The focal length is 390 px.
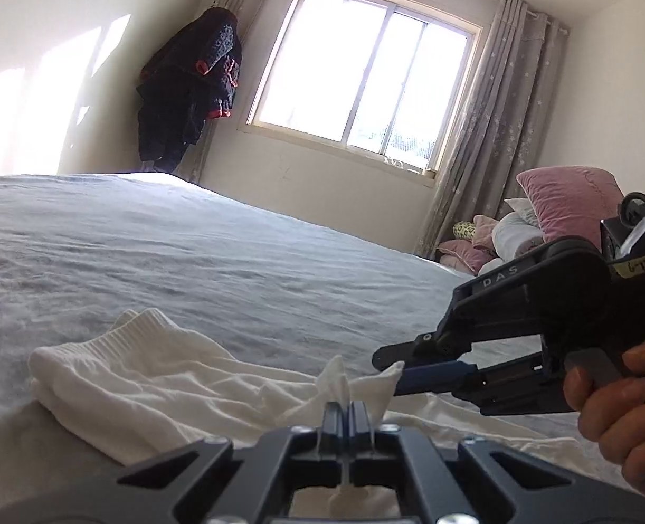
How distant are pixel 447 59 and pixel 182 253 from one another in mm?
2907

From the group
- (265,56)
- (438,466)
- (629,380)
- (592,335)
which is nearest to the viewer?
(438,466)

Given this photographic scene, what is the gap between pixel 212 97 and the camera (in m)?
2.342

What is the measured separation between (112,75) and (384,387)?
2.456m

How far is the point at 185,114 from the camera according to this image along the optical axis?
2258 millimetres

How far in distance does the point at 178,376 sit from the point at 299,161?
8.610ft

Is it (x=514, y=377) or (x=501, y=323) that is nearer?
(x=501, y=323)

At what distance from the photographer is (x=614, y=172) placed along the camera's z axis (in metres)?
1.644

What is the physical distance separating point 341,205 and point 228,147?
0.918 metres

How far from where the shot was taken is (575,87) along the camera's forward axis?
220.9 centimetres

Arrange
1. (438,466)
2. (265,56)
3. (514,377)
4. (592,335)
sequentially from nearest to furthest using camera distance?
(438,466) < (592,335) < (514,377) < (265,56)

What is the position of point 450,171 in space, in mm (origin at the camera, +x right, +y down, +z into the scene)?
(848, -630, 2524)

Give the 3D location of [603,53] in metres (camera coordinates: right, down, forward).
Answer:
(1.804, -1.486, 1.864)

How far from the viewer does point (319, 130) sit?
2802mm

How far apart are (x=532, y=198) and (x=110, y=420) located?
4.595 ft

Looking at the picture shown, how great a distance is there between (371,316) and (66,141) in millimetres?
2014

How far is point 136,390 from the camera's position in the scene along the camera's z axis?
189 mm

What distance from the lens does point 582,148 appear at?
2.018 m

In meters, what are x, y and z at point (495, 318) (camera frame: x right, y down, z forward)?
(0.092, 0.028, 0.194)

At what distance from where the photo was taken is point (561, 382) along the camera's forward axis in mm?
204

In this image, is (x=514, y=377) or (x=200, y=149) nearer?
(x=514, y=377)

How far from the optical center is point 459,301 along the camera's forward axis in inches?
7.83

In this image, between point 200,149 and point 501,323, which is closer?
point 501,323
